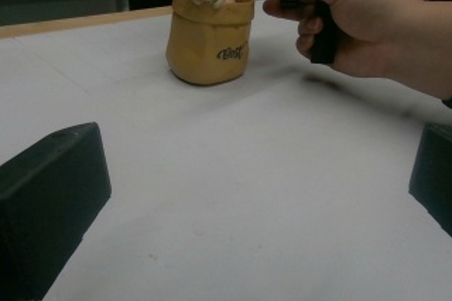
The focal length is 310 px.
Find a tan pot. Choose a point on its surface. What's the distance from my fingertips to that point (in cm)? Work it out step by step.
Where the fingertips would meet: at (258, 141), depth ≈ 10.8 cm
Tan pot: at (208, 44), depth ≈ 27.7 cm
Ahead = object depth − fingertip depth = 27.7 − 10.8 = 16.9 cm
Right of the fingertips ≈ -3.8 cm
Down from the fingertips ≈ -9.5 cm
Total distance = √(ahead² + right² + down²) = √(16.9² + (-3.8)² + (-9.5)²) = 19.8 cm
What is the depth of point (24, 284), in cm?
5.8
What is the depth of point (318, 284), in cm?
15.6
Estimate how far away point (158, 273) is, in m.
0.149
